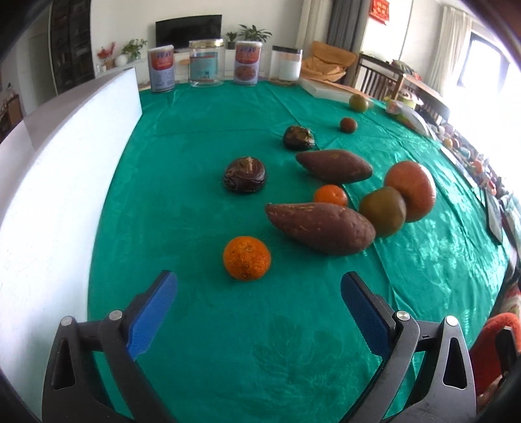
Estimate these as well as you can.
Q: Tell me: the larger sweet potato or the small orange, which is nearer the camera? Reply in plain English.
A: Of the larger sweet potato and the small orange, the camera is closer to the larger sweet potato.
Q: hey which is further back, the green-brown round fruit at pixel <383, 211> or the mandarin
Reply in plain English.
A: Of the green-brown round fruit at pixel <383, 211> and the mandarin, the one farther from the camera is the green-brown round fruit.
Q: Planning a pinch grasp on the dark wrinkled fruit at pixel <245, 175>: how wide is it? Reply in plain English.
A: Measured across, the dark wrinkled fruit at pixel <245, 175> comes to 0.040 meters.
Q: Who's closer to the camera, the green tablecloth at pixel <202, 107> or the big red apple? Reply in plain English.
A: Out of the green tablecloth and the big red apple, closest to the camera is the big red apple.
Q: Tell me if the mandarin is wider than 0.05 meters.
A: No.
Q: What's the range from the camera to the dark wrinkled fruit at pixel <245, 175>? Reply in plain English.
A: From the lens, the dark wrinkled fruit at pixel <245, 175> is about 0.179 meters away.
